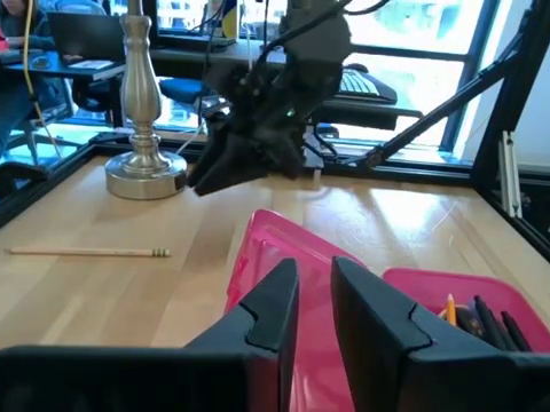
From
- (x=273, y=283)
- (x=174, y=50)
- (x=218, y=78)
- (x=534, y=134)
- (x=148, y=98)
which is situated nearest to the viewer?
(x=273, y=283)

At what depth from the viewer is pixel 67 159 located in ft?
2.088

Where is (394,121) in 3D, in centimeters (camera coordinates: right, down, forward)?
(30.7, -21.6, 95.9)

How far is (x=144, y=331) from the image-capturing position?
1.111 feet

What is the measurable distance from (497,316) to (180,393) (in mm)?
423

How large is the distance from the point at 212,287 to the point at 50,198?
318mm

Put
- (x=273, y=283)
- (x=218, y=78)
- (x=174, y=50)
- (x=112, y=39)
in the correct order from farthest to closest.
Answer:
(x=112, y=39) → (x=174, y=50) → (x=218, y=78) → (x=273, y=283)

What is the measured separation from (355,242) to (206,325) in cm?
24.3

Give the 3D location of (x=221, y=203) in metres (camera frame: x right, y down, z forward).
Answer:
(-0.083, -0.004, 0.576)

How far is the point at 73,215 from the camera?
0.506 meters

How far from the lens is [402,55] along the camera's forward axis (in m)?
3.370

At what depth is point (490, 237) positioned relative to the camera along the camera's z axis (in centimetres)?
55.0

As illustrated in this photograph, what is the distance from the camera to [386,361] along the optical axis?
64mm

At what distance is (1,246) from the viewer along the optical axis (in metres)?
0.430

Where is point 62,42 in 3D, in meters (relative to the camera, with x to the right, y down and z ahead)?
(-1.397, -1.071, 2.402)

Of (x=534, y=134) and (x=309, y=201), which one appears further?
(x=534, y=134)

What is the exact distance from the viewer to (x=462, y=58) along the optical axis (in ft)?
10.897

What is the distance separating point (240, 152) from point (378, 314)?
35.8 cm

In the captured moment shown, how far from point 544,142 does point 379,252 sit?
9.927ft

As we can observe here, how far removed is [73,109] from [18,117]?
0.506 metres

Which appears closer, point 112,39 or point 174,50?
point 174,50

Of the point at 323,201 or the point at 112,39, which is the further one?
the point at 112,39

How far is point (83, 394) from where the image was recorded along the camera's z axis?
1.42 inches
